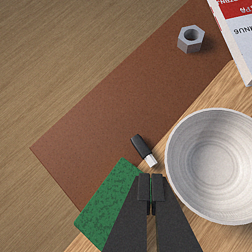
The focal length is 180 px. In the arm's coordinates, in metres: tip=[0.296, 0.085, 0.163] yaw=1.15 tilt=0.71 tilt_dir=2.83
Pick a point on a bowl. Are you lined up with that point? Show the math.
Bowl: at (225, 166)
Going straight down, the gripper lands at: (156, 183)
Error right in the picture ≈ 0.087 m
Error up in the picture ≈ 0.024 m
Picture right, in the arm's axes = (cos(yaw), sin(yaw)) = (cos(1.15), sin(1.15)) = (0.408, 0.913)
Picture up, in the arm's axes = (-sin(yaw), cos(yaw)) = (-0.913, 0.408)
Move = error right × picture right + error up × picture up = 0.087 × (0.408, 0.913) + 0.024 × (-0.913, 0.408) = (0.014, 0.089) m
Target = tip + move = (0.296, 0.085) + (0.014, 0.089) = (0.310, 0.174) m
Length of the move = √(0.014² + 0.089²) = 0.090 m
Lined up (within 0.02 m)? 0.090 ≥ 0.02, so no
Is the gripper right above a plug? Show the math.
Plug: at (143, 150)
Going straight down, the gripper lands at: (156, 183)
Error right in the picture ≈ -0.017 m
Error up in the picture ≈ 0.041 m
Picture right, in the arm's axes = (cos(yaw), sin(yaw)) = (cos(1.15), sin(1.15)) = (0.408, 0.913)
Picture up, in the arm's axes = (-sin(yaw), cos(yaw)) = (-0.913, 0.408)
Move = error right × picture right + error up × picture up = -0.017 × (0.408, 0.913) + 0.041 × (-0.913, 0.408) = (-0.044, 0.001) m
Target = tip + move = (0.296, 0.085) + (-0.044, 0.001) = (0.252, 0.086) m
Length of the move = √((-0.044)² + 0.001²) = 0.044 m
Lined up (within 0.02 m)? 0.044 ≥ 0.02, so no
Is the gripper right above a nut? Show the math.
Nut: at (190, 34)
Going straight down, the gripper lands at: (156, 183)
Error right in the picture ≈ 0.057 m
Error up in the picture ≈ 0.242 m
Picture right, in the arm's axes = (cos(yaw), sin(yaw)) = (cos(1.15), sin(1.15)) = (0.408, 0.913)
Picture up, in the arm's axes = (-sin(yaw), cos(yaw)) = (-0.913, 0.408)
Move = error right × picture right + error up × picture up = 0.057 × (0.408, 0.913) + 0.242 × (-0.913, 0.408) = (-0.198, 0.151) m
Target = tip + move = (0.296, 0.085) + (-0.198, 0.151) = (0.098, 0.236) m
Length of the move = √((-0.198)² + 0.151²) = 0.249 m
Lined up (within 0.02 m)? 0.249 ≥ 0.02, so no
